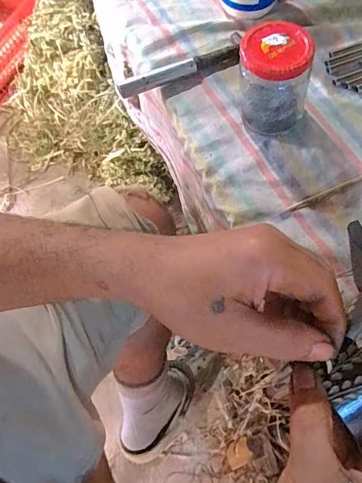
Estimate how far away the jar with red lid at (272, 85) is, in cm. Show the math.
Endpoints: (276, 20), (276, 134)
Real size: about 11.2 cm
Size in pixels = 134 - 20 = 114 px
Focal length: about 400 px
Distance = focal length * real size / size in pixels = 400 * 11.2 / 114 = 39.3 cm
